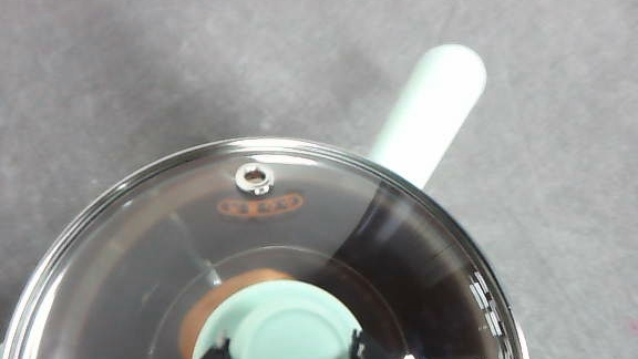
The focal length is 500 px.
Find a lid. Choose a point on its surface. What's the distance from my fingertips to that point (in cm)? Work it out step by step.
Where the fingertips would meet: at (295, 352), depth ~ 12.3 cm
Lid: at (351, 247), depth ~ 18.6 cm
Ahead = object depth - fingertip depth = 18.6 - 12.3 = 6.3 cm
Right of the fingertips ~ 2.1 cm
Down from the fingertips ~ -2.4 cm
Straight-line distance = sqrt(ahead**2 + right**2 + down**2) = sqrt(6.3**2 + 2.1**2 + (-2.4)**2) = 7.1 cm
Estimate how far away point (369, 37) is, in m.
0.363
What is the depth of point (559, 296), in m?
0.317
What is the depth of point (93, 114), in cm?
33.5
